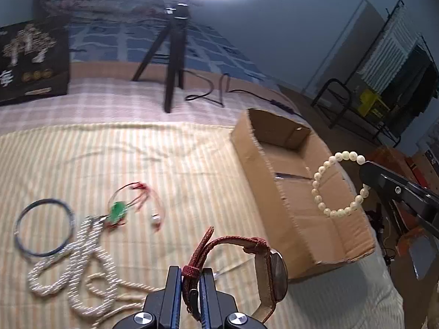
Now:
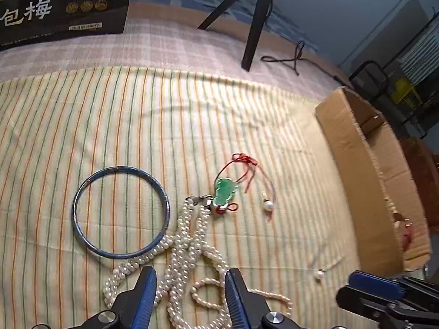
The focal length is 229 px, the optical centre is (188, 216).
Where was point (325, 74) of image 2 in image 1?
[259, 101]
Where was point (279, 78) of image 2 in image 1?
[198, 113]
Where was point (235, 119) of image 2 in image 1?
[139, 155]
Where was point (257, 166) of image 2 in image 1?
[151, 190]
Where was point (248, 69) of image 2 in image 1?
[168, 111]
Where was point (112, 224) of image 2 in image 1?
[38, 236]
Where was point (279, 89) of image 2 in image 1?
[192, 123]
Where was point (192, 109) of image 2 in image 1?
[104, 153]
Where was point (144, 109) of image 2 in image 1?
[69, 157]
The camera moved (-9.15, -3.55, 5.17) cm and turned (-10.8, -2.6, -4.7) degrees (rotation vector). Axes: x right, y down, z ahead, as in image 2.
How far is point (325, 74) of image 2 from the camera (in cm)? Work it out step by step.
Same point in image 1: (259, 101)
Lens distortion: too large to triangulate
Estimated depth ≈ 39.2 cm
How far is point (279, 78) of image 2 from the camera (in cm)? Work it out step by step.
Same point in image 1: (198, 113)
Lens distortion: too large to triangulate
Estimated depth ≈ 29.6 cm
